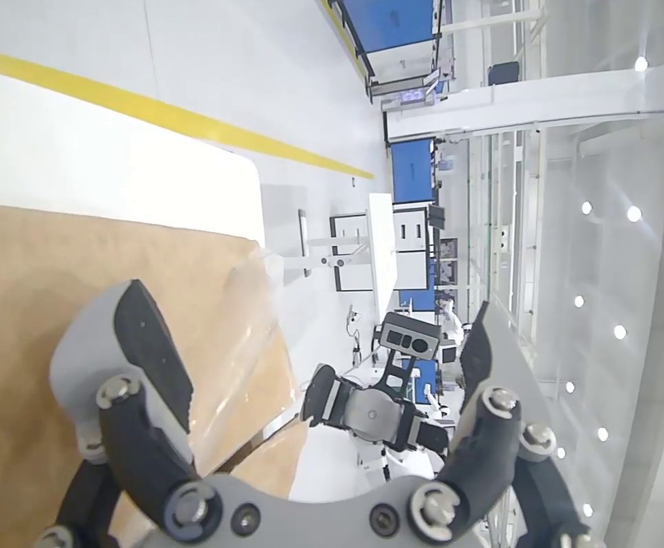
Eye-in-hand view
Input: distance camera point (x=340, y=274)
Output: 314.7 cm
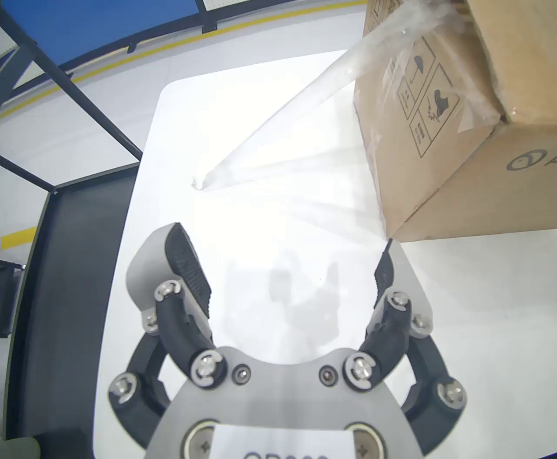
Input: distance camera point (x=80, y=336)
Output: 42.5 cm
